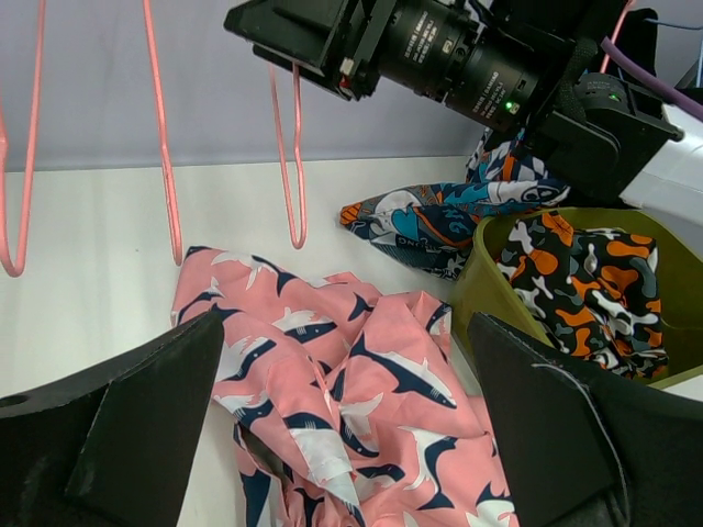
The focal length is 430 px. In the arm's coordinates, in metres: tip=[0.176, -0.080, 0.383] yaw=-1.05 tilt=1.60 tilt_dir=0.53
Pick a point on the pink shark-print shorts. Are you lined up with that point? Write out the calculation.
Pink shark-print shorts: pixel (352, 405)
Spot straight below the gripper: below the picture
Error right in the picture ≈ 0.088 m
Error up in the picture ≈ 0.133 m
Picture right, in the arm's axes = (cos(yaw), sin(yaw)) = (cos(-1.05), sin(-1.05)) = (0.498, -0.867)
Picture up, in the arm's axes = (-sin(yaw), cos(yaw)) = (0.867, 0.498)
Move = error right × picture right + error up × picture up = 0.088 × (0.498, -0.867) + 0.133 × (0.867, 0.498) = (0.159, -0.010) m
Goal = tip + move = (0.176, -0.080) + (0.159, -0.010) = (0.335, -0.090) m
Distance to move = √(0.159² + (-0.010)²) = 0.159 m
Lined up (within 0.02 m)? 0.159 ≥ 0.02, so no
